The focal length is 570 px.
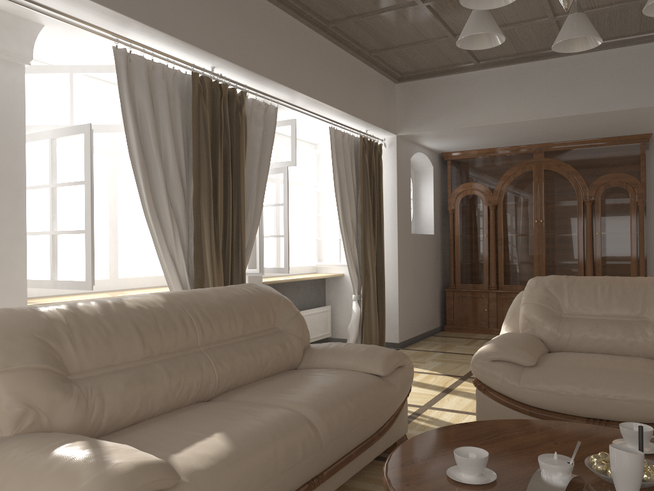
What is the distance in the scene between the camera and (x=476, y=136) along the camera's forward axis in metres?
6.23

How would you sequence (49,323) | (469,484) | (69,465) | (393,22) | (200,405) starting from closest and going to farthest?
(69,465), (469,484), (49,323), (200,405), (393,22)

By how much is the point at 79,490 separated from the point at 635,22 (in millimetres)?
5085

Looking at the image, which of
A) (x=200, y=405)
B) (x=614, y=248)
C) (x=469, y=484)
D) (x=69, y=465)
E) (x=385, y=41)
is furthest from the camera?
(x=614, y=248)

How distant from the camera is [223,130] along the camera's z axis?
377cm

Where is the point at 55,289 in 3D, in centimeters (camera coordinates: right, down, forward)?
(-176, 29, 366)

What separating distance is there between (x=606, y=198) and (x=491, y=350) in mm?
4127

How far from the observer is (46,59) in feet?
11.7

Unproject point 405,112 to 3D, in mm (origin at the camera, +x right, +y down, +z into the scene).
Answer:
(843, -1417, 6056)

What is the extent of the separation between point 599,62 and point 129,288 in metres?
4.50

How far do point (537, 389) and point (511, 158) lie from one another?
14.7 ft

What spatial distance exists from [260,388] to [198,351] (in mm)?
325

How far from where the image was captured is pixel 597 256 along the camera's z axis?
6.45 meters

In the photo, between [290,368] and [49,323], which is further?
[290,368]

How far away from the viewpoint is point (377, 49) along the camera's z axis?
5.18m

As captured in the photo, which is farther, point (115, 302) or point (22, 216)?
point (22, 216)

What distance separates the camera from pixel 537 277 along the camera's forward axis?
149 inches

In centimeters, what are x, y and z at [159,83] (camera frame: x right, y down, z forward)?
(-99, -96, 335)

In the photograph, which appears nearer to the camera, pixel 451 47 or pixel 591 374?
pixel 591 374

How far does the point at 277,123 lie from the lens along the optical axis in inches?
198

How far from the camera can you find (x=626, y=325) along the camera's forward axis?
3.29m

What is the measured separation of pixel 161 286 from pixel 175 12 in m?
2.12

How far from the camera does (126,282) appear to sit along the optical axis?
4169 mm
